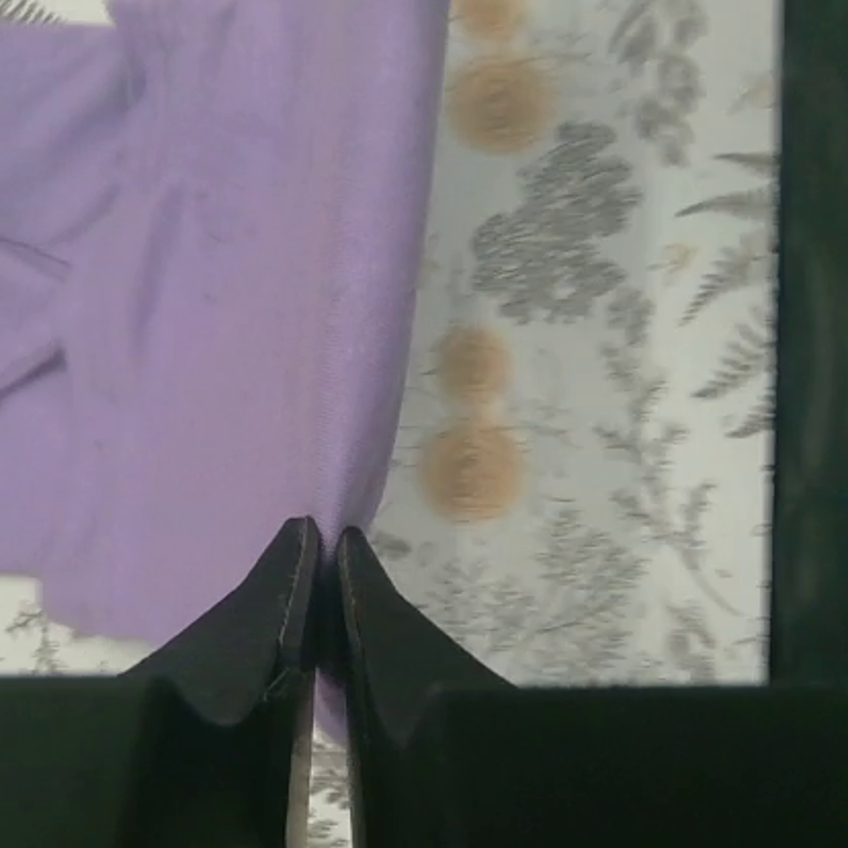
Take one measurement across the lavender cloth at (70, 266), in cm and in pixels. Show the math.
Real span: about 24.0 cm
Edges: (70, 27), (70, 623)
Apparent span = 623 - 27 = 596 px
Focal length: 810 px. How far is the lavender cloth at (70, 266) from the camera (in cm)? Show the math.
Distance = focal length * real span / apparent span = 810 * 24.0 / 596 = 32.6 cm
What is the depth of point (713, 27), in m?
0.317
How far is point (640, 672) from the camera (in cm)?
30.1
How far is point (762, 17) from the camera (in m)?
0.317
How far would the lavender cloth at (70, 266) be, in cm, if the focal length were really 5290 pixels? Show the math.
Distance = focal length * real span / apparent span = 5290 * 24.0 / 596 = 213.0 cm
